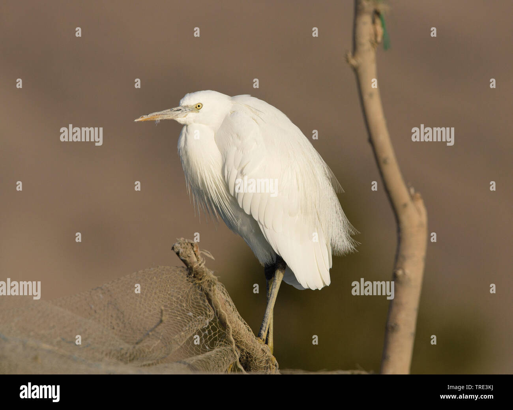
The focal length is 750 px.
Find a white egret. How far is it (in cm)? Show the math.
Position in the image: (262, 186)
Opposite edges: (194, 92), (330, 281)
Size in pixels = √((330 − 194)² + (281 − 92)²) = 233 px
Physical size ≈ 36.7 cm
Depth = focal length × physical size ÷ size in pixels = 750 × 36.7 ÷ 233 = 118.1 cm
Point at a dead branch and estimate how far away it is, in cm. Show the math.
Position in the image: (225, 312)
Opposite edges: (178, 239), (266, 372)
Size in pixels = √((266 − 178)² + (372 − 239)²) = 159 px
Physical size ≈ 21.8 cm
Depth = focal length × physical size ÷ size in pixels = 750 × 21.8 ÷ 159 = 102.8 cm
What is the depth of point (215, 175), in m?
1.201
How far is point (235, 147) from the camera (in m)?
1.167
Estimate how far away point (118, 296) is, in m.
1.019
